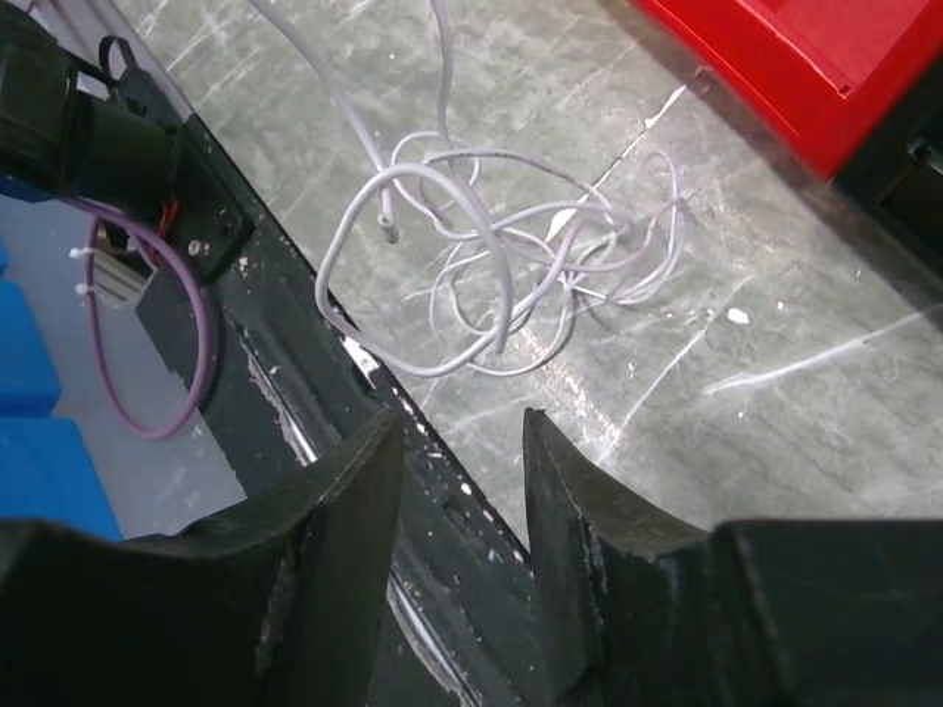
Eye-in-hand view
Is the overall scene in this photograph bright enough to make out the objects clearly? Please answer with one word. Yes
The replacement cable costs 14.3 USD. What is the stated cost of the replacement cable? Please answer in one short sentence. The replacement cable costs 14.3 USD.
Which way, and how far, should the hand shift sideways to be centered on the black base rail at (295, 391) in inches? left 4.0 inches
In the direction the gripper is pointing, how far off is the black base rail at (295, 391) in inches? ~4.4 inches
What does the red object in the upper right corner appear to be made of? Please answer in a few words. Smooth, hard plastic
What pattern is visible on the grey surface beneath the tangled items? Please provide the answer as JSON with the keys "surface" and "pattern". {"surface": "grey", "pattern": "marbled with pale streaks"}
